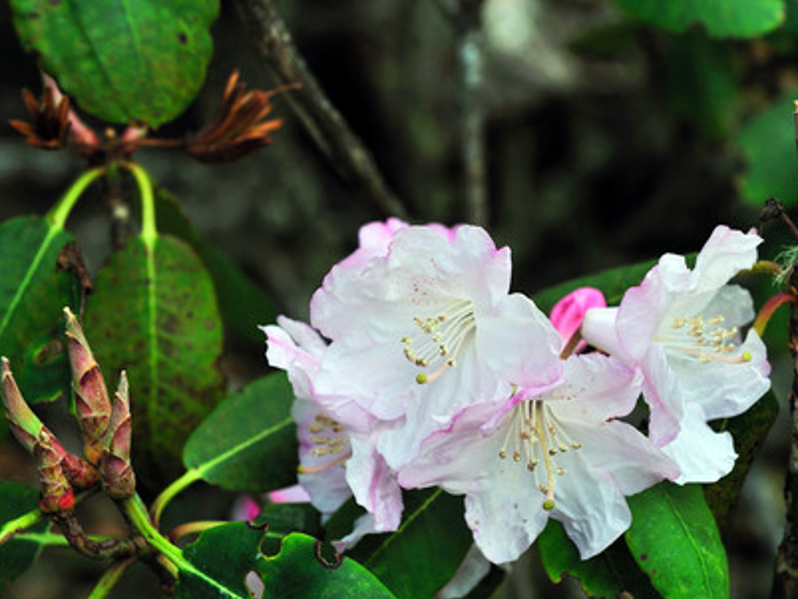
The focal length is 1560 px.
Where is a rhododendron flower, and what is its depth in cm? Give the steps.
Pixel: (546, 460)
Endpoints: (402, 486), (641, 434)
Apparent span = sqrt((641 - 402)^2 + (486 - 434)^2) = 245 px
Real span: about 4.9 cm
Depth = focal length * real span / apparent span = 1560 * 4.9 / 245 = 31.2 cm
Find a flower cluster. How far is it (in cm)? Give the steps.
Pixel: (512, 383)
Endpoints: (293, 387), (767, 383)
Apparent span = sqrt((767 - 293)^2 + (387 - 383)^2) = 474 px
Real span: about 9.6 cm
Depth = focal length * real span / apparent span = 1560 * 9.6 / 474 = 31.6 cm
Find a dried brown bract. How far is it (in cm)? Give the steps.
Pixel: (235, 126)
Endpoints: (201, 162), (267, 92)
Apparent span = sqrt((267 - 201)^2 + (162 - 92)^2) = 96 px
Real span: about 2.3 cm
Depth = focal length * real span / apparent span = 1560 * 2.3 / 96 = 37.4 cm
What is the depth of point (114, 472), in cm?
30.5
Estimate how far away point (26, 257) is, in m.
0.364
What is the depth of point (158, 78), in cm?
34.8
